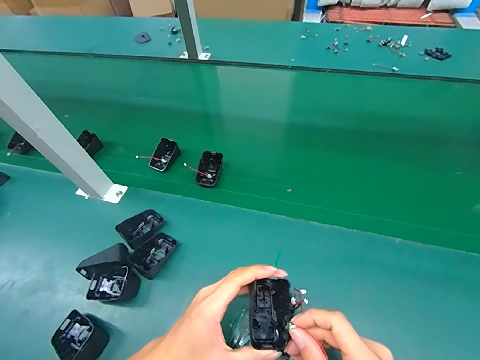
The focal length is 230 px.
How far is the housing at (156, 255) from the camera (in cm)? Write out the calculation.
Edge pixels: (168, 235), (139, 273)
Real size ≈ 7.8 cm
Apparent size = √((168 - 139)² + (273 - 235)²) = 48 px
Distance from the camera = focal length · real size / apparent size = 230 · 7.8 / 48 = 37.4 cm
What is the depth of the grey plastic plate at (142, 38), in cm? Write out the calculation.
Edge pixels: (134, 38), (151, 38)
Real size ≈ 6.8 cm
Apparent size = 151 - 134 = 17 px
Distance from the camera = focal length · real size / apparent size = 230 · 6.8 / 17 = 92.0 cm
